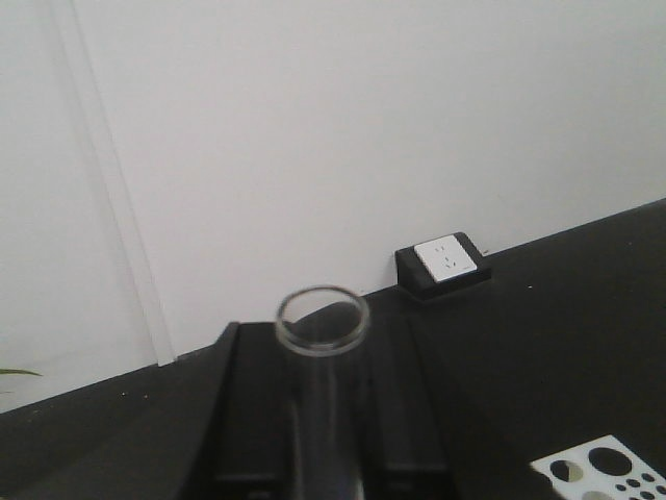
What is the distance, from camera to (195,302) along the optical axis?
82.7cm

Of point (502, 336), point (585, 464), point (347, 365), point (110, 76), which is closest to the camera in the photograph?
point (347, 365)

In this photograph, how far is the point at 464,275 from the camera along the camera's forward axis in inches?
35.71

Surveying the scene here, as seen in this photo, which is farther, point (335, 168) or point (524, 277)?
point (524, 277)

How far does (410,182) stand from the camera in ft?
3.020

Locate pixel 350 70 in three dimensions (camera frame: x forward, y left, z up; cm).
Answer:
(82.6, -4.5, 25.3)

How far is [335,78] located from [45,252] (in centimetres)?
50.0

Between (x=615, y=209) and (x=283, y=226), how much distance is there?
75.4 cm

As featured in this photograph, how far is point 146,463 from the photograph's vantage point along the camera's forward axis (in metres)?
0.071

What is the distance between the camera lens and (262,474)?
0.076m

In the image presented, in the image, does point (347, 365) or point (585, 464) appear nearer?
point (347, 365)

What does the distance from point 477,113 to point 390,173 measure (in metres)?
0.198

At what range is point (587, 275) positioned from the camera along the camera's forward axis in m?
0.895

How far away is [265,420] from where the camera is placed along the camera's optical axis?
86 millimetres

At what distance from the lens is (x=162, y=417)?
0.083 meters

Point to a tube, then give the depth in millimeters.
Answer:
(325, 407), 95 millimeters

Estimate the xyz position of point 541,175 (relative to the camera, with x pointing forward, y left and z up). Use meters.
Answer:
(1.028, -0.436, 0.105)

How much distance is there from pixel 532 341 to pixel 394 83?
0.456 metres
